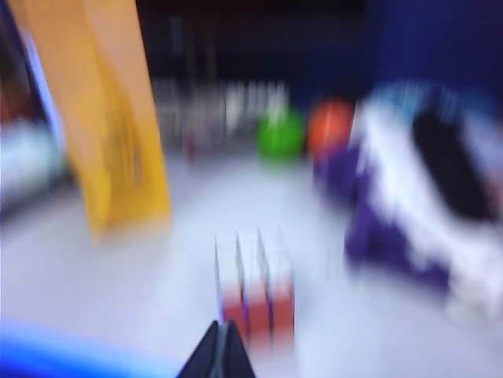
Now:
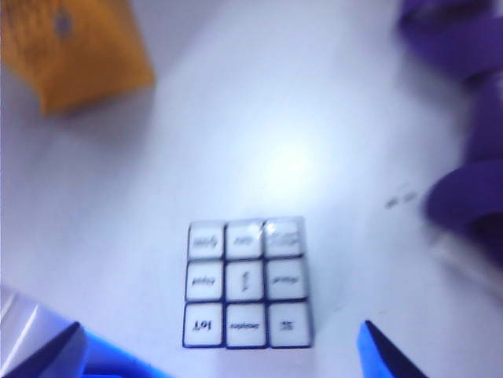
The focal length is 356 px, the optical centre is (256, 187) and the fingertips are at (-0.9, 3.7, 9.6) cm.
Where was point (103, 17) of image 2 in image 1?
[155, 174]
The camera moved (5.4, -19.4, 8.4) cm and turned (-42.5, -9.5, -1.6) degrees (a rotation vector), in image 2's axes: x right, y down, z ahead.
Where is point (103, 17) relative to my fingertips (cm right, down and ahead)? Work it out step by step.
Match in image 1: (155, 174)
Lens distortion: small
Corrected for the turn = (155, 174) rotated by (42.5, 9.5, 1.6) degrees = (198, -160)
Disparity in y = -160 − 17 = -177 px
Pixels from centre = -160 − 187 = -347 px
Depth = (focal length × move down − pixels from centre × move ahead) ÷ disparity = (356 × (-19.4) − (-347) × 8.4) ÷ (-177) = (-6906.4 − (-2914.8)) ÷ (-177) = -3991.6 ÷ (-177) = 22.6 cm
Right of the camera = (x − centre x) × depth ÷ focal length = (103 − 256) × 22.6 ÷ 356 = -9.7 cm
Down from the camera = (y − centre y) × depth ÷ focal length = (17 − 187) × 22.6 ÷ 356 = -10.8 cm
From the fingertips = (right, down, depth) − fingertips = (-9.7, -10.8, 22.6) − (-0.9, 3.7, 9.6) = (-8.8, -14.5, 13.0) cm
Would closing now pinch that exact spot? no
